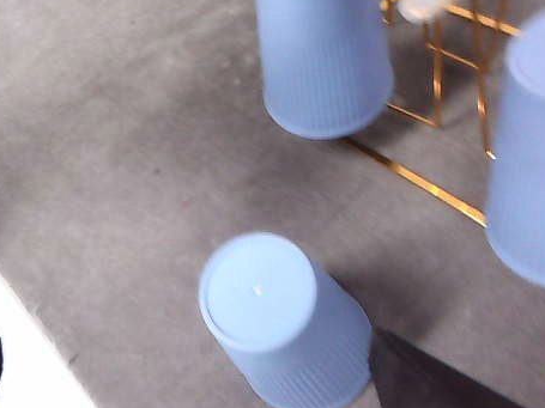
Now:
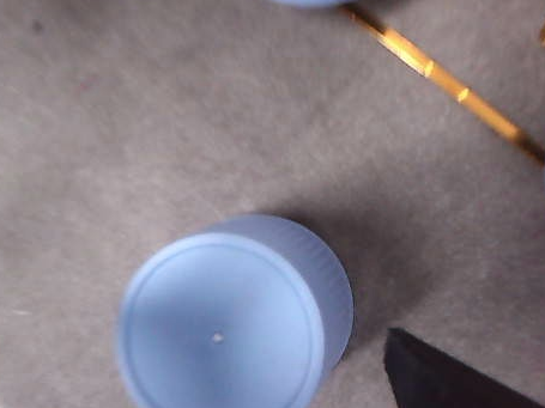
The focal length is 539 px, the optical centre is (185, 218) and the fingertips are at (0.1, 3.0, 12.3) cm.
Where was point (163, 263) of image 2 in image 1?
[225, 256]
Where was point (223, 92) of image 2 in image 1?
[276, 202]
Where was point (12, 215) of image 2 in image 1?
[134, 289]
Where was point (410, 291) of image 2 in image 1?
[415, 328]
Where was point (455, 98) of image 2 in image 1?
[434, 196]
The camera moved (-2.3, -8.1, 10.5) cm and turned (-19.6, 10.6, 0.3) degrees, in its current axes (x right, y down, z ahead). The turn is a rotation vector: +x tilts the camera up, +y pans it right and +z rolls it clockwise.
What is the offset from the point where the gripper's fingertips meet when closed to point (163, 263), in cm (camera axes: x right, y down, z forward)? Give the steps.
Same point in image 1: (225, 256)
Lens distortion: small
With the camera's turn undone = (225, 256) rotated by (19.6, -10.6, -0.3) degrees = (123, 67)
Shift in y = 67 - 263 = -196 px
Pixels from centre = 67 - 218 = -151 px
Depth = (focal length * move down - pixels from centre * move ahead) / shift = (539 * (-8.1) - (-151) * 10.5) / (-196) = (-4365.9 - (-1585.5)) / (-196) = -2780.4 / (-196) = 14.2 cm
Right of the camera = (x - centre x) * depth / focal length = (163 - 185) * 14.2 / 539 = -0.6 cm
Down from the camera = (y - centre y) * depth / focal length = (263 - 218) * 14.2 / 539 = 1.2 cm
Offset = (right, down, depth) - fingertips = (-0.6, 1.2, 14.2) - (0.1, 3.0, 12.3) = (-0.7, -1.8, 1.9) cm
Between the fingers? no
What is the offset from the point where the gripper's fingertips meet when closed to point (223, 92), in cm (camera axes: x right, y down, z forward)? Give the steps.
Same point in image 1: (276, 202)
Lens distortion: small
With the camera's turn undone = (276, 202) rotated by (19.6, -10.6, -0.3) degrees = (177, 9)
Shift in y = 9 - 92 = -83 px
Pixels from centre = 9 - 218 = -209 px
Depth = (focal length * move down - pixels from centre * move ahead) / shift = (539 * (-8.1) - (-209) * 10.5) / (-83) = (-4365.9 - (-2194.5)) / (-83) = -2171.4 / (-83) = 26.2 cm
Right of the camera = (x - centre x) * depth / focal length = (223 - 185) * 26.2 / 539 = 1.8 cm
Down from the camera = (y - centre y) * depth / focal length = (92 - 218) * 26.2 / 539 = -6.1 cm
Offset = (right, down, depth) - fingertips = (1.8, -6.1, 26.2) - (0.1, 3.0, 12.3) = (1.7, -9.1, 13.9) cm
Between the fingers? no
